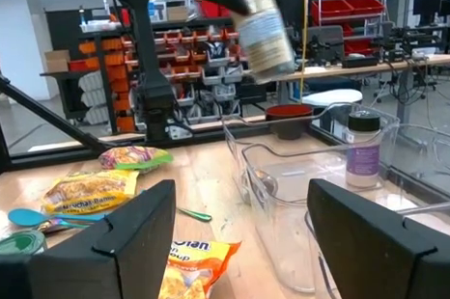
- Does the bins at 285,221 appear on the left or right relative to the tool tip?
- The bins at 285,221? right.
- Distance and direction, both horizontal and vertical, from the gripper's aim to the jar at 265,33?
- Move 4.5 centimeters to the right and 4.3 centimeters up to align with the jar at 265,33.
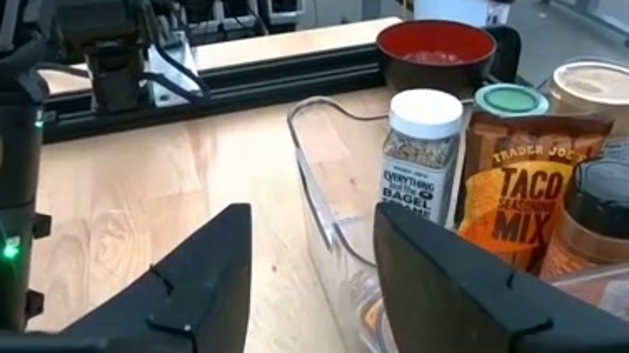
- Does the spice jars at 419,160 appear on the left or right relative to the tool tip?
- The spice jars at 419,160? right.
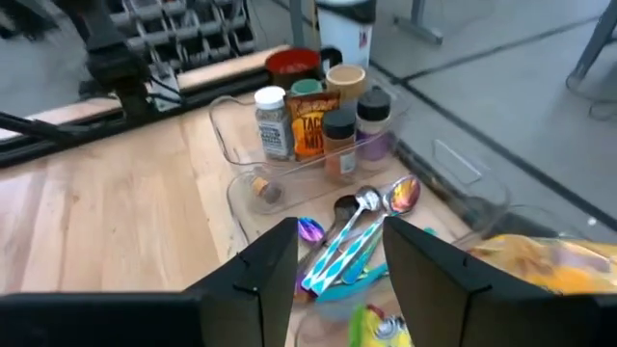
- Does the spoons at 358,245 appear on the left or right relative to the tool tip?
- The spoons at 358,245? right.
